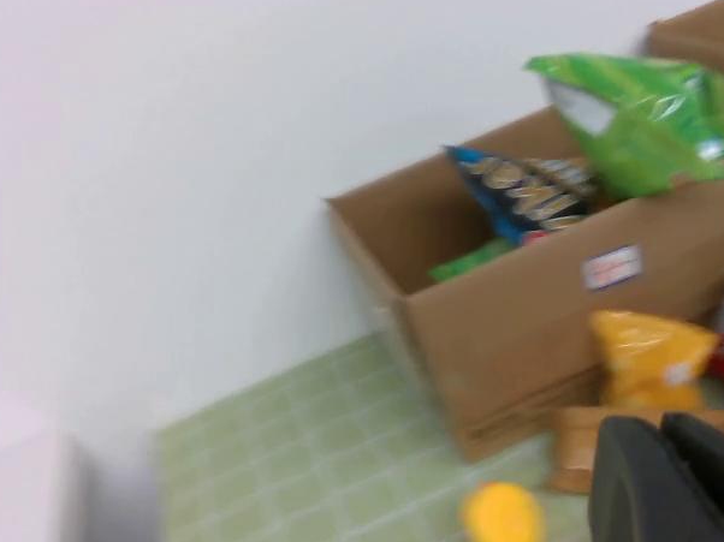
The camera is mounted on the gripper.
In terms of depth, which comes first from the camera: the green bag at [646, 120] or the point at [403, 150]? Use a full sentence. In this photo, of the green bag at [646, 120] and the point at [403, 150], the one closer to the camera is the green bag at [646, 120].
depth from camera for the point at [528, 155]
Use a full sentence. The distance between the lens and the point at [528, 155] is 67.0 cm.
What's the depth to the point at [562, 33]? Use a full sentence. In camera coordinates, the point at [562, 33] has a depth of 65.6 cm.
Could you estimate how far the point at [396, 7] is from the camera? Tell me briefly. The depth at the point at [396, 7] is 60.6 cm.
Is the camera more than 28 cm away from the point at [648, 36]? yes
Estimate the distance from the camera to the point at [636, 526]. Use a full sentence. The distance between the lens and the point at [636, 526] is 8.1 cm.
